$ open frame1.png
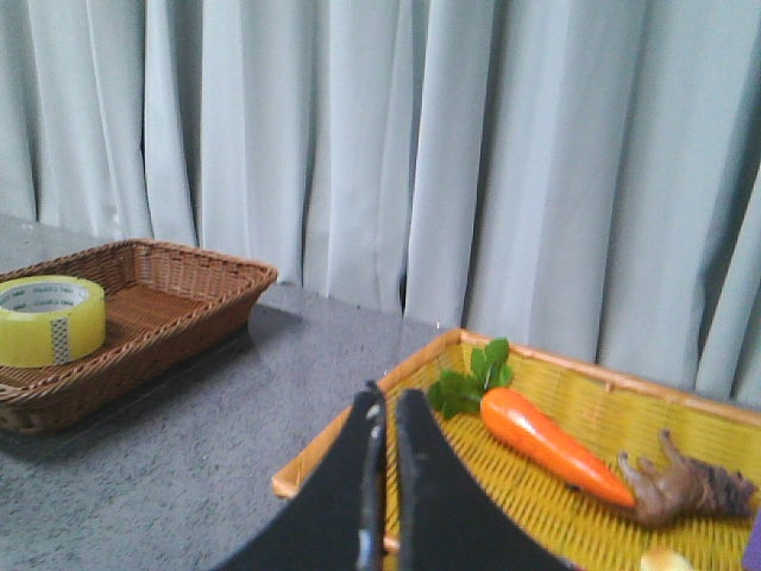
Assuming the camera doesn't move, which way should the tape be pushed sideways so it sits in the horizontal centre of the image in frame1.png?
Right.
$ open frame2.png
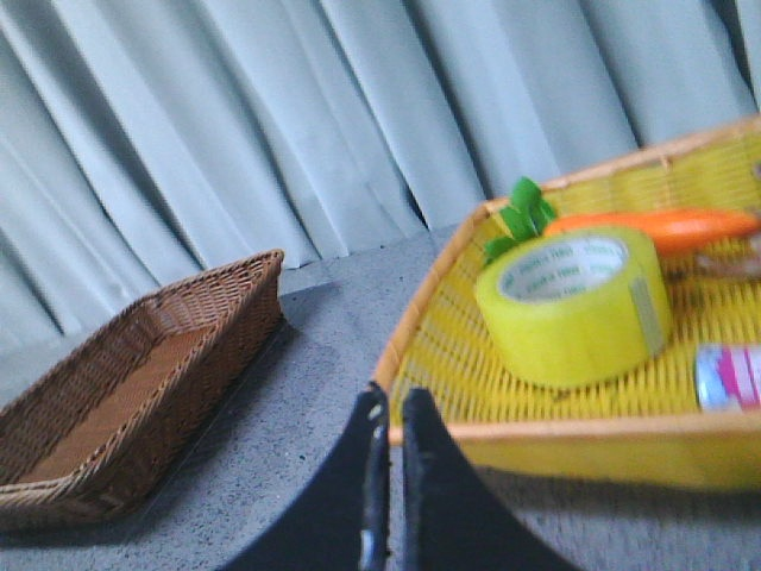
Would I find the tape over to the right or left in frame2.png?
Right.
